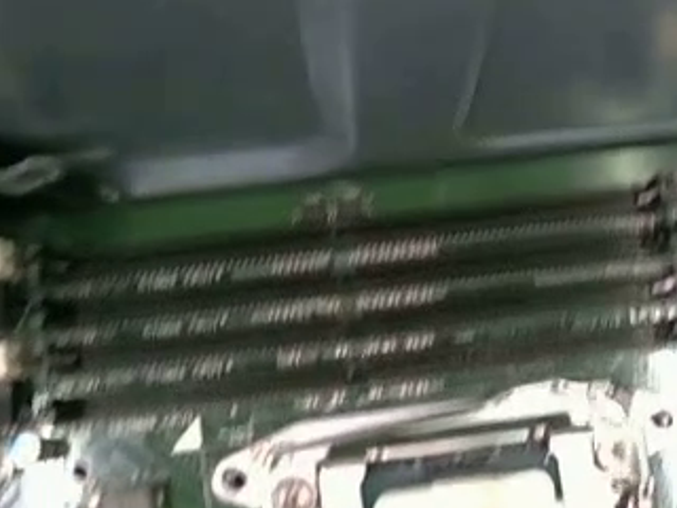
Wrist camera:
Question: What's the camera's distance to the spot at pixel (316, 394)?
Answer: Roughly 18.2 centimeters.

Question: Depth check: is the spot at pixel (623, 49) in front of the spot at pixel (206, 187) from the camera's point of view?
Answer: yes

Question: From where this photo was taken, how far away is the spot at pixel (204, 138)?
Answer: Estimated at 17.2 centimeters.

Question: Range to the spot at pixel (483, 32)?
Answer: 13.5 centimeters.

Question: How far into the scene is the spot at pixel (462, 39), counting from the camera?
Answer: Its depth is about 13.7 centimeters.

Question: Depth of the spot at pixel (125, 1) from the viewer?
Answer: Depth: 11.8 centimeters.

Question: Please determine how far apart the spot at pixel (316, 394) and the spot at pixel (125, 1) are.
Answer: roughly 9.3 centimeters

